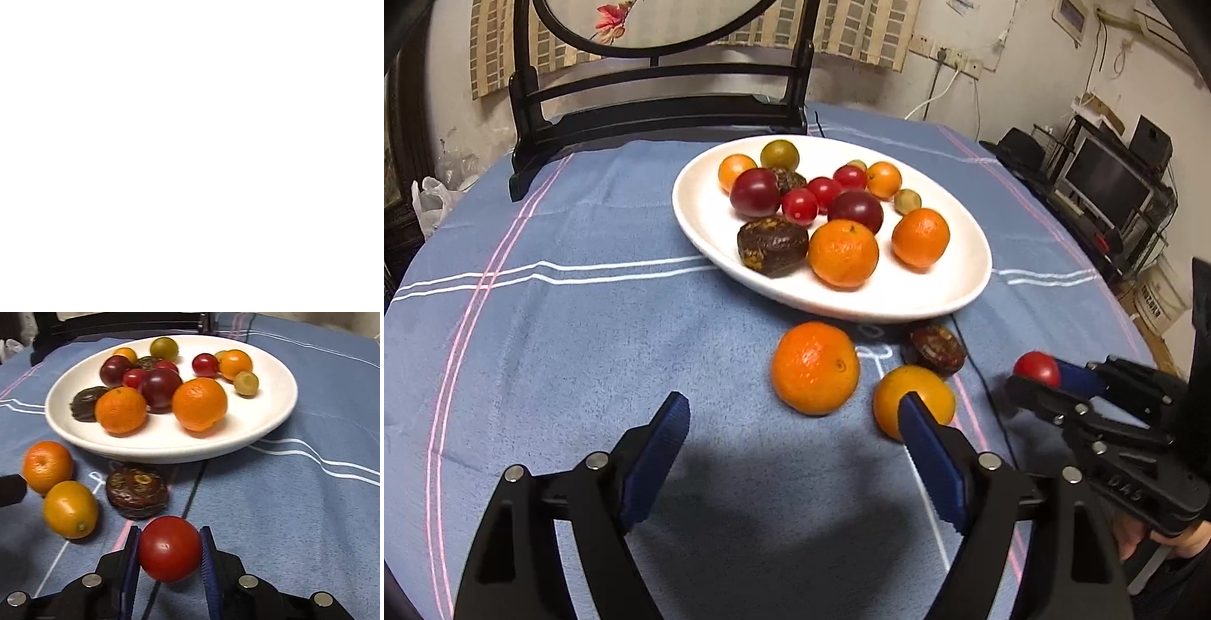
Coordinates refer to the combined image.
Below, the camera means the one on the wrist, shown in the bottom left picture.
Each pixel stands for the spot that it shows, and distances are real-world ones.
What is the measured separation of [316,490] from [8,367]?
0.58 metres

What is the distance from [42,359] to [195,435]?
0.42m

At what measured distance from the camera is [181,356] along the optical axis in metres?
0.32

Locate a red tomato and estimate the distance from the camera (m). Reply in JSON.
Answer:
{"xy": [169, 548], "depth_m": 0.099}

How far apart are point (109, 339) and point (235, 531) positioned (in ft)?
1.39

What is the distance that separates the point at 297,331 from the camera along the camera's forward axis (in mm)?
433

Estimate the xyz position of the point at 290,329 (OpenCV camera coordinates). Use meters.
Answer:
(0.213, -0.282, 0.439)

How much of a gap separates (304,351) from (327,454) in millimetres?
256

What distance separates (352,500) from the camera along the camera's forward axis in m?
0.16

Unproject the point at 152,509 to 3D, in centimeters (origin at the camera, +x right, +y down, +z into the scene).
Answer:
(-2.4, 2.8, 15.8)

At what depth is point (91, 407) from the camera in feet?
0.71

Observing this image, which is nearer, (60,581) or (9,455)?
(60,581)

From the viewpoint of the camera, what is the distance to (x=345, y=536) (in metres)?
0.14

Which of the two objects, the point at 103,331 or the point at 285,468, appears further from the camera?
the point at 103,331

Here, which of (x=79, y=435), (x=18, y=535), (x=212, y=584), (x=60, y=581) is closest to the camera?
(x=212, y=584)

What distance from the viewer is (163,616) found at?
0.12 metres

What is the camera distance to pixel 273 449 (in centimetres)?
20.4

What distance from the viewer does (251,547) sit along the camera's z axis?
14.7 centimetres
